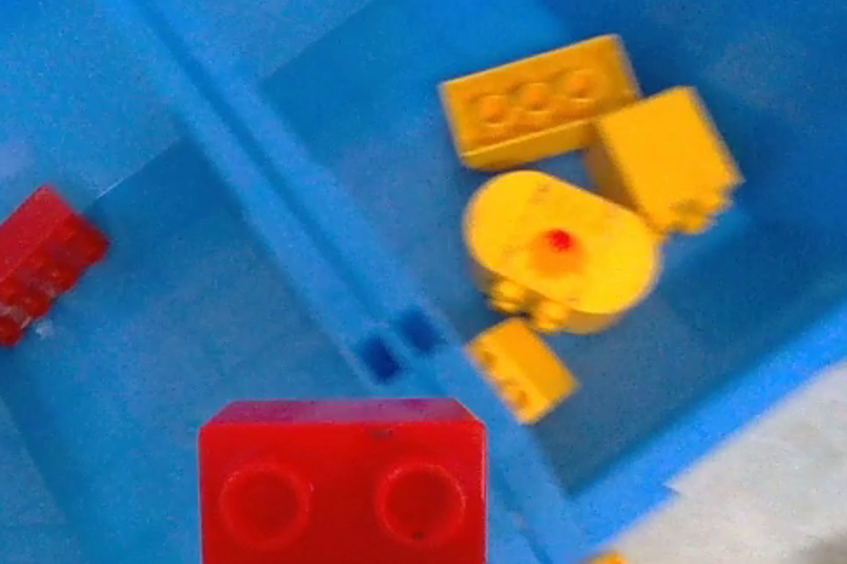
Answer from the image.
**Question:** With x counting up from the image's left edge, would assigning the red lego seen at (344,509)'s x to the yellow-orange lego seen at (530,110) by mistake give an x that is too large or too small?
**Answer:** Too small

**Question:** If a zoomed-in crop is centered on the yellow-orange lego seen at (530,110) and I want it on the red lego seen at (344,509) instead, which way do I slide the crop, left or right?
**Answer:** Left

**Question:** If the items were numbered upward starting from the bottom of the picture, which of the red lego seen at (344,509) or the yellow-orange lego seen at (530,110) gets the larger number?
**Answer:** The yellow-orange lego

